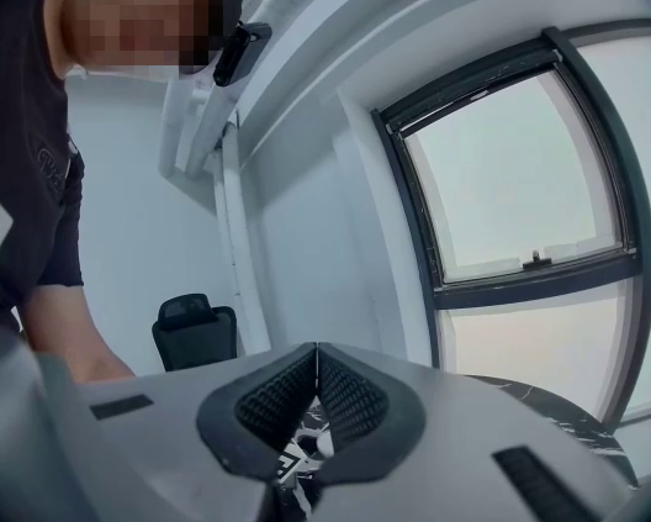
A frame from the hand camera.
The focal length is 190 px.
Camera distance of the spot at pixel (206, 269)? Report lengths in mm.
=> 1085 mm
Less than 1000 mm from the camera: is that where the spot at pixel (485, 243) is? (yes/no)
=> Yes
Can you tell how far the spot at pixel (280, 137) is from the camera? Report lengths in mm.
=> 827 mm
